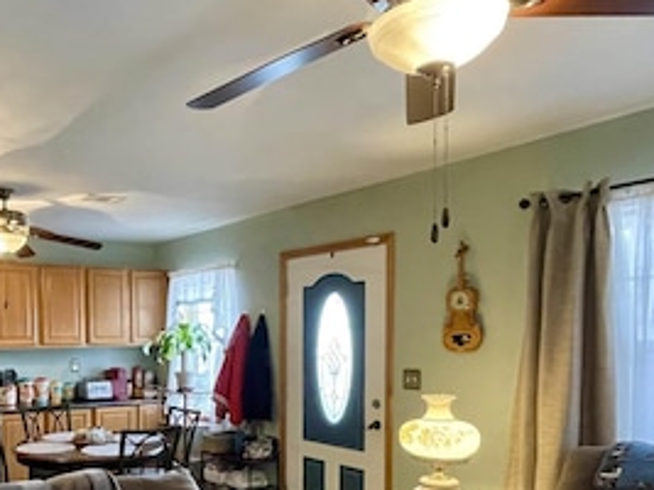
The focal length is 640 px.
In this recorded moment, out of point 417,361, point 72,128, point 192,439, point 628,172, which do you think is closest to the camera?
point 72,128

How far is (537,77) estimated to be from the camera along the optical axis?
3010 millimetres

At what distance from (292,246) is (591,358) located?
2302 mm

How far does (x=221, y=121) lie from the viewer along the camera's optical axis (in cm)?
307

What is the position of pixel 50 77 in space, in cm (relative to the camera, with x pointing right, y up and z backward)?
(-106, 65, -237)

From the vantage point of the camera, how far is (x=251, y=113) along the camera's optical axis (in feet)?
9.92

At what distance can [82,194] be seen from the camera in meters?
4.22

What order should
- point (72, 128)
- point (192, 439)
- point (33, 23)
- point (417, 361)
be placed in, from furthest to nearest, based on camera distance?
point (192, 439) → point (417, 361) → point (72, 128) → point (33, 23)

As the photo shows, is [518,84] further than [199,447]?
No

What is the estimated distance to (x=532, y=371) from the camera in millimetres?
3548

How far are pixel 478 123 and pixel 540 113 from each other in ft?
0.83

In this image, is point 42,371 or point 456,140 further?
point 42,371

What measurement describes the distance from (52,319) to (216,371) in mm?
1633

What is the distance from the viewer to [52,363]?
18.8 feet

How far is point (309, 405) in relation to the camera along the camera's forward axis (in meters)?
4.78

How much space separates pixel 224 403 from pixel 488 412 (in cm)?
218

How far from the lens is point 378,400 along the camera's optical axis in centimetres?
434

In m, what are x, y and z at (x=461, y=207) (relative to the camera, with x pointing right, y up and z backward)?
(0.69, 0.18, -4.10)

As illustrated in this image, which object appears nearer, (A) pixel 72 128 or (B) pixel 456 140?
(A) pixel 72 128

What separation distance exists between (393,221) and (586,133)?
1145 mm

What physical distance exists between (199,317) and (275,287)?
1.23 m

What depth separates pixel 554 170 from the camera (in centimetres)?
379

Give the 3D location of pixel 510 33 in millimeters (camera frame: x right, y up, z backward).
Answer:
(556, 684, -2563)
